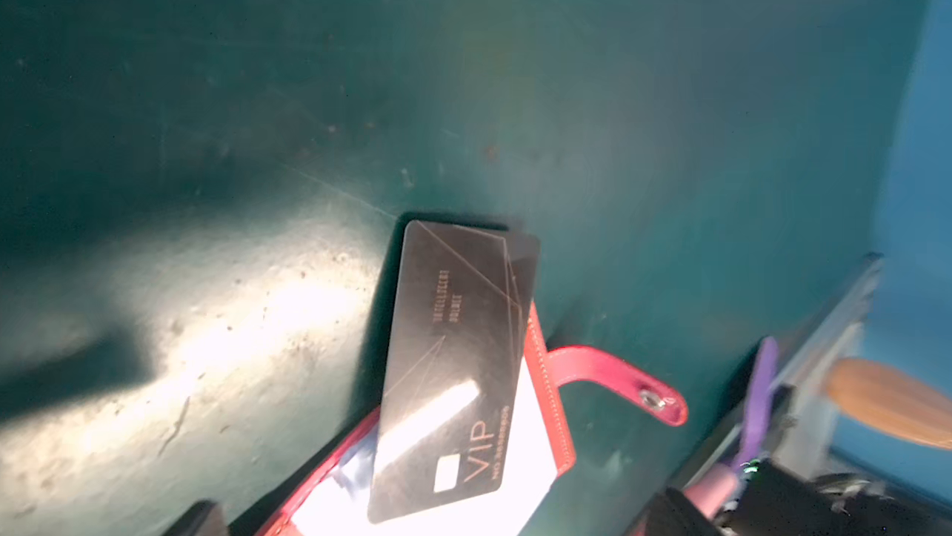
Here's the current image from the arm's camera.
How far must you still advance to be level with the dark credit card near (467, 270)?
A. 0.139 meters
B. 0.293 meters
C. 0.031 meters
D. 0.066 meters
D. 0.066 meters
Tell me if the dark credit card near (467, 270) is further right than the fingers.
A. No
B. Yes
B. Yes
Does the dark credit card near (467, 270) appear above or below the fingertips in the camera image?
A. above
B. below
A. above
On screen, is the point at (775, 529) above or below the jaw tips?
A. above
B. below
B. below
